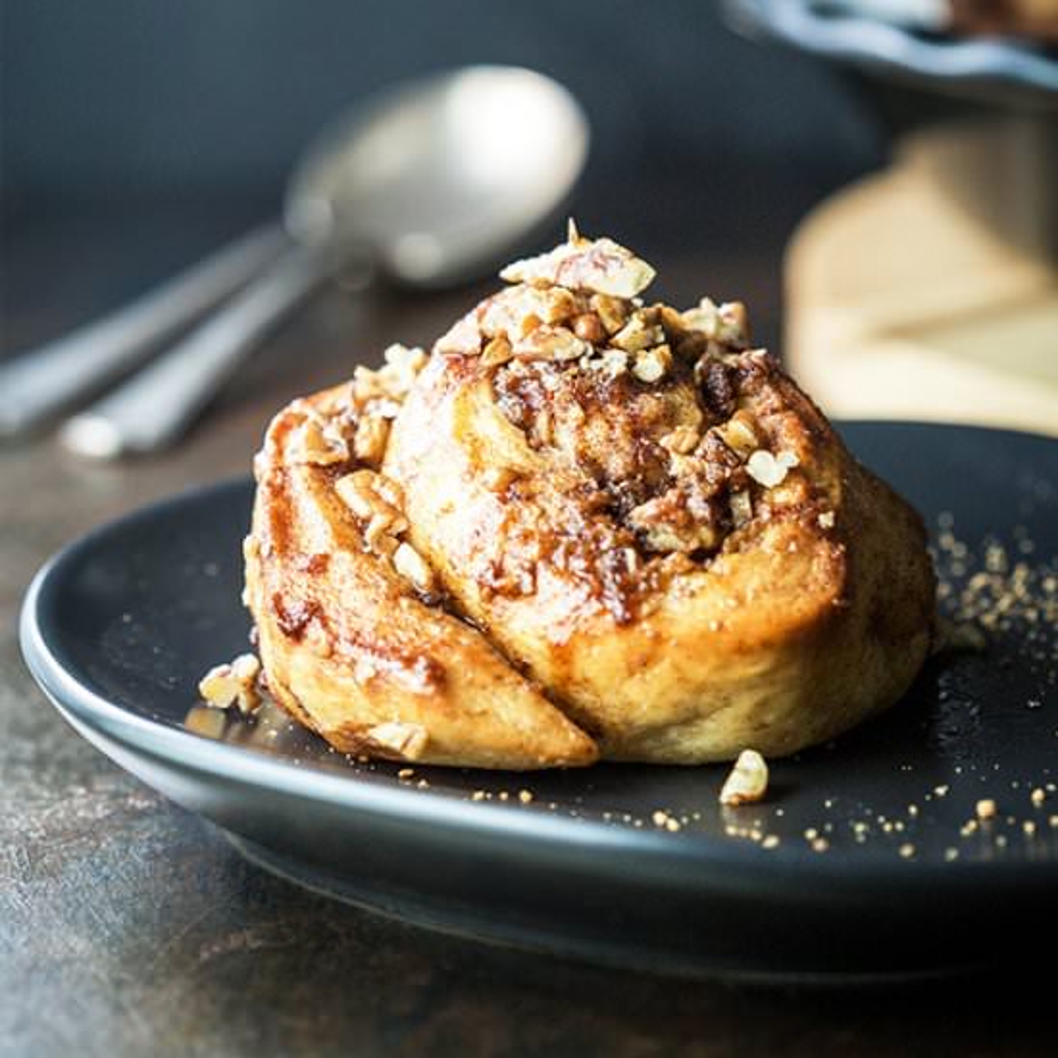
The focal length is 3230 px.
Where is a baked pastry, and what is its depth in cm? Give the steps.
Pixel: (581, 543)
Opposite edges: (252, 526), (928, 560)
Apparent size = sqrt((928 - 252)^2 + (560 - 526)^2) = 677 px
Actual size: about 9.0 cm
Depth = focal length * actual size / apparent size = 3230 * 9.0 / 677 = 42.9 cm
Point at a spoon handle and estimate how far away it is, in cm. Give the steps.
Pixel: (195, 364)
Opposite edges: (81, 454), (329, 251)
Apparent size = sqrt((329 - 81)^2 + (454 - 251)^2) = 320 px
Actual size: about 6.5 cm
Depth = focal length * actual size / apparent size = 3230 * 6.5 / 320 = 65.6 cm
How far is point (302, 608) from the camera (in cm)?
43.0
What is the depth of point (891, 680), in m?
0.436
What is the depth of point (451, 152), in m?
0.751
